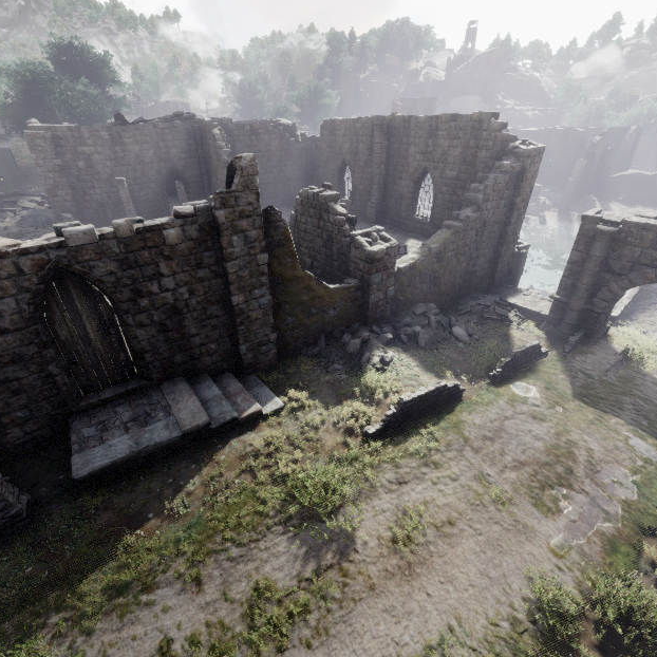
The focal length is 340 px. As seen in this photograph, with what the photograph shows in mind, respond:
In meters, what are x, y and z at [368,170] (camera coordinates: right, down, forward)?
(2.96, -11.83, 25.29)

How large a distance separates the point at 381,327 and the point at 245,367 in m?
6.22

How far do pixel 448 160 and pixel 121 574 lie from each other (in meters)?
22.5

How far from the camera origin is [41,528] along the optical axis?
24.1ft

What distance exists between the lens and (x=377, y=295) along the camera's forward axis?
13970 millimetres

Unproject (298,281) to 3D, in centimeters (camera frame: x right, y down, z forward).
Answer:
(-105, -164, 1178)

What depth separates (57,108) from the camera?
101ft

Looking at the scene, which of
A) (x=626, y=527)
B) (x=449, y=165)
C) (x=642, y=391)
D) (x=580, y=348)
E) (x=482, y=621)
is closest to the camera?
(x=482, y=621)

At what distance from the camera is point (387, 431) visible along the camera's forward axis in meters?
9.95

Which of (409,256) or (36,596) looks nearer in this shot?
(36,596)

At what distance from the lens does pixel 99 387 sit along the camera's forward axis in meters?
9.81

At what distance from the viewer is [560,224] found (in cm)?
3945

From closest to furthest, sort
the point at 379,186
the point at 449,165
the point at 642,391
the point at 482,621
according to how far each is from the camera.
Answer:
the point at 482,621 < the point at 642,391 < the point at 449,165 < the point at 379,186

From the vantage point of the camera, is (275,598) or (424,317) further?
(424,317)

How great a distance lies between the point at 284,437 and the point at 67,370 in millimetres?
6135

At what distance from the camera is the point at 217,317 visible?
1059 cm

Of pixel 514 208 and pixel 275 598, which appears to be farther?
pixel 514 208

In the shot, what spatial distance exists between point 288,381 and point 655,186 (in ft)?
181

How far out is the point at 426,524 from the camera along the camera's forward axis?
7459 mm

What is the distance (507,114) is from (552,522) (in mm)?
93435

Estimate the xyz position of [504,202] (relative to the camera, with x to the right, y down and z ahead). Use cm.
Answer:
(883, -634, 1700)

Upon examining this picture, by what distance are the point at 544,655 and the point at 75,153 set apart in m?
30.5

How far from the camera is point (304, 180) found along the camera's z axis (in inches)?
1245
